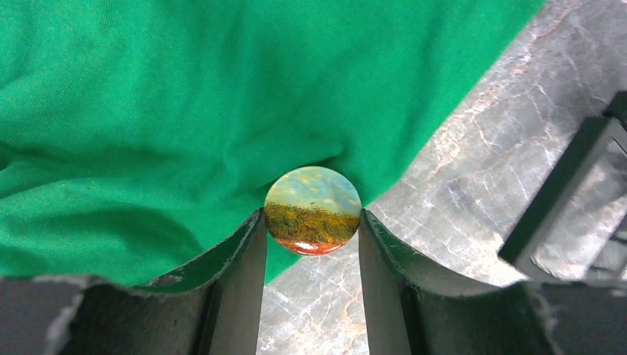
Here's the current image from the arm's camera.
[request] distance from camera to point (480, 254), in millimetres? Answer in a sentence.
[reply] Point (480, 254) sits 172 mm from the camera.
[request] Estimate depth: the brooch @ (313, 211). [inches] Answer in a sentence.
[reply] The depth of the brooch @ (313, 211) is 5.5 in.
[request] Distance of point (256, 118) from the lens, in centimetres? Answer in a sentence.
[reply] From the lens, point (256, 118) is about 13.7 cm away.
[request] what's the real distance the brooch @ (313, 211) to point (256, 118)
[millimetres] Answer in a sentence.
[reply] Going straight from the brooch @ (313, 211) to point (256, 118) covers 47 mm.
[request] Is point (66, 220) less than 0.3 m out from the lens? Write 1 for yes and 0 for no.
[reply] 1
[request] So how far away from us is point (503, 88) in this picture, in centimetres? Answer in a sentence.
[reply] Relative to the camera, point (503, 88) sits at a depth of 13.9 cm.
